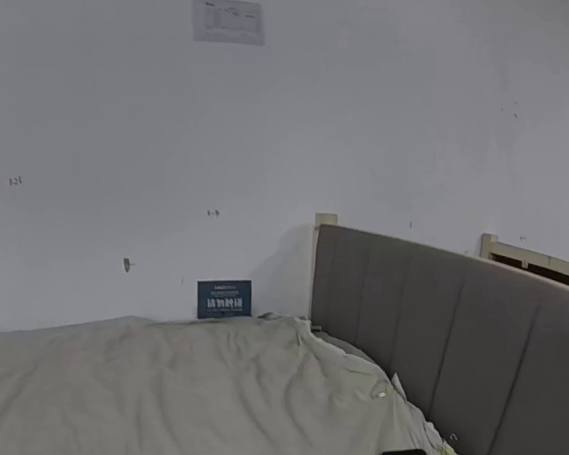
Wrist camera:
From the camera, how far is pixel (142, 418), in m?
It's 0.555 metres away.

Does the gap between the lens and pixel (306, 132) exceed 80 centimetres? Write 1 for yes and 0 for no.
1

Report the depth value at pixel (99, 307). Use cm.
108.3 centimetres or so.

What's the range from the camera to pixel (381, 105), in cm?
I'd say 137.9 centimetres.

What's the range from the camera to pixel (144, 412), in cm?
About 57.1 centimetres from the camera.

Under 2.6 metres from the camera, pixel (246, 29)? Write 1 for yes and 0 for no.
1

